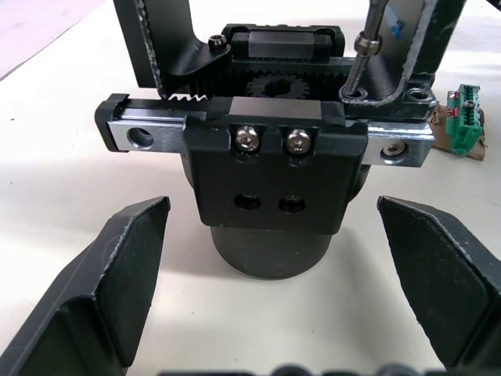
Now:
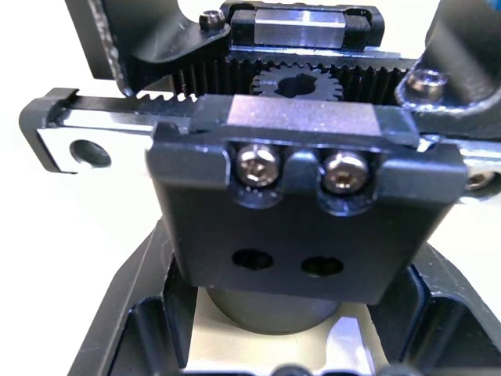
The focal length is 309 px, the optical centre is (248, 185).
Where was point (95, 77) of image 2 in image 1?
[139, 86]
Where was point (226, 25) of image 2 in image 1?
[228, 45]
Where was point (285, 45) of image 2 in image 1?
[271, 58]
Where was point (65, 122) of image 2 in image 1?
[123, 117]
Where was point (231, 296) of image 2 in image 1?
[236, 244]
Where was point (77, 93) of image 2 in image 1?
[128, 97]
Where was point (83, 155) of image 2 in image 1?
[134, 139]
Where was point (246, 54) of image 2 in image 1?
[243, 65]
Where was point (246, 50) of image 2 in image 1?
[243, 62]
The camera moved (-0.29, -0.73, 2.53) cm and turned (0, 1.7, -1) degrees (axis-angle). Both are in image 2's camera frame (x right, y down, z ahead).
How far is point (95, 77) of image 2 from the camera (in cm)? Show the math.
In image 1: (139, 86)
Lens distortion: small
With the camera's turn undone = (139, 86) rotated by (0, -1.7, 1) degrees = (130, 83)
Shift in x = 130 − 95 = 35 px
Pixels from centre = 130 − 248 = -118 px
Depth = (focal length × move right − pixels from centre × move ahead) ÷ shift = (309 × (-0.29) − (-118) × 2.53) ÷ 35 = (-89.61 − (-298.54)) ÷ 35 = 208.93 ÷ 35 = 6.0 cm
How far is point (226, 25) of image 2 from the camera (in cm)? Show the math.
In image 1: (228, 45)
Lens distortion: small
With the camera's turn undone = (228, 45) rotated by (0, -1.7, 1) degrees = (221, 44)
Shift in y = 44 − 25 = 19 px
Pixels from centre = 44 − 185 = -141 px
Depth = (focal length × move down − pixels from centre × move ahead) ÷ shift = (309 × (-0.73) − (-141) × 2.53) ÷ 19 = (-225.57 − (-356.73)) ÷ 19 = 131.16 ÷ 19 = 6.9 cm
